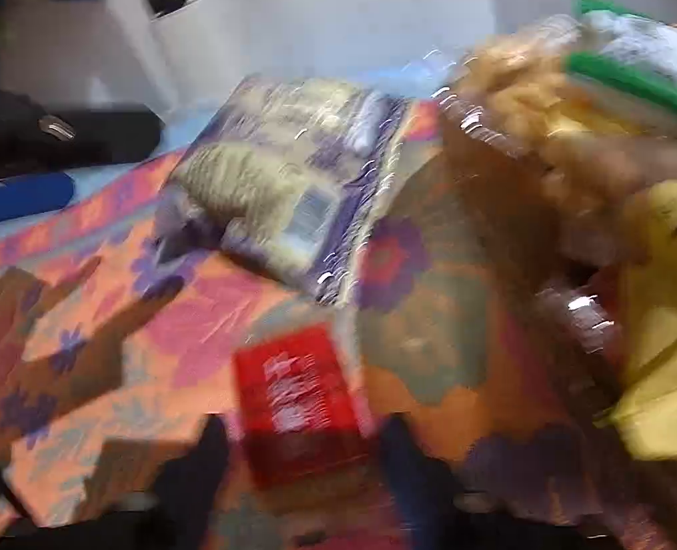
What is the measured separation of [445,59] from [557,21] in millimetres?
275

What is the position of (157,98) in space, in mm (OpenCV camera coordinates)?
(-175, -182, 354)

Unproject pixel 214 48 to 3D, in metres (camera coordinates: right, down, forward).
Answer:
(-0.089, -0.176, 0.268)

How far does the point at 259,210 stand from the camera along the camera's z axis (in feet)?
0.556

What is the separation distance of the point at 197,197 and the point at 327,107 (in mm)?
75

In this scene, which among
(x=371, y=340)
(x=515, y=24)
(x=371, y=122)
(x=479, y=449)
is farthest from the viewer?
(x=515, y=24)

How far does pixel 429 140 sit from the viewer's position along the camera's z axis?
0.734 feet

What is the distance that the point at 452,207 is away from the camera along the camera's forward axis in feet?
0.602

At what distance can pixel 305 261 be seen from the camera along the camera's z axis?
0.166 m

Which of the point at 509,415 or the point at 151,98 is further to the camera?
the point at 151,98

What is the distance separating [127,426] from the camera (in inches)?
5.62

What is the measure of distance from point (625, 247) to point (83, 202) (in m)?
0.336

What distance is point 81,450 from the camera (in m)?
0.137

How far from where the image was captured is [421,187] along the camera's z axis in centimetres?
19.6

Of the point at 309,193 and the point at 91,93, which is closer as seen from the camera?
the point at 309,193

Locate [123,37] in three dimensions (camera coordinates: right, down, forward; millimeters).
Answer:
(-192, -232, 298)

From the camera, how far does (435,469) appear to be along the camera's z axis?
0.087 meters

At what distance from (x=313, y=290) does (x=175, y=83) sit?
0.228m

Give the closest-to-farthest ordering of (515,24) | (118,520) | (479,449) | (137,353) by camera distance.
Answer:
1. (118,520)
2. (479,449)
3. (137,353)
4. (515,24)

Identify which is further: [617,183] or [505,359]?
[505,359]

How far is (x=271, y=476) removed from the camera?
0.109 metres

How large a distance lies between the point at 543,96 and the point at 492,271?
2.87 inches

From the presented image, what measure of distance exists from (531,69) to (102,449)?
209 millimetres
